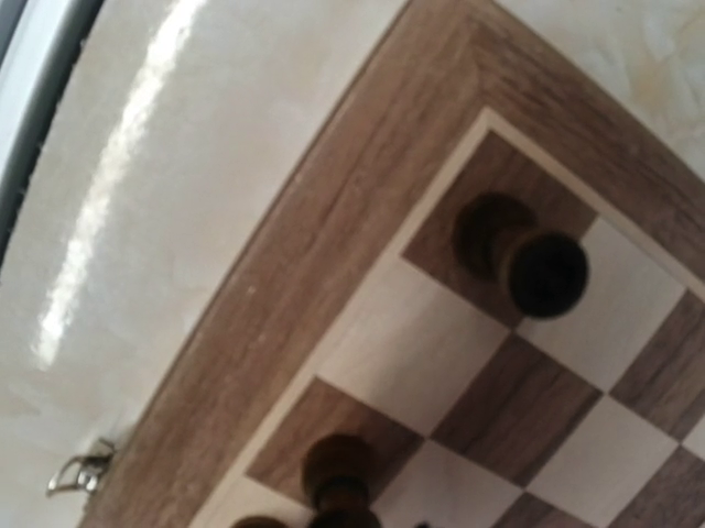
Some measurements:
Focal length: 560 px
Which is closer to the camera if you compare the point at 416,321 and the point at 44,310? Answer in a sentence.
Of the point at 416,321 and the point at 44,310, the lower depth value goes to the point at 416,321.
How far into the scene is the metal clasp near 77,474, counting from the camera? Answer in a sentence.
In this image, the depth of the metal clasp near 77,474 is roughly 13.4 cm.
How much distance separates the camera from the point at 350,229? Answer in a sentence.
Seen from the camera, the point at 350,229 lies at a depth of 11.0 cm.
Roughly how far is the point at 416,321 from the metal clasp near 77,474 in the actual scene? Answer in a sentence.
The point at 416,321 and the metal clasp near 77,474 are 9.8 cm apart.
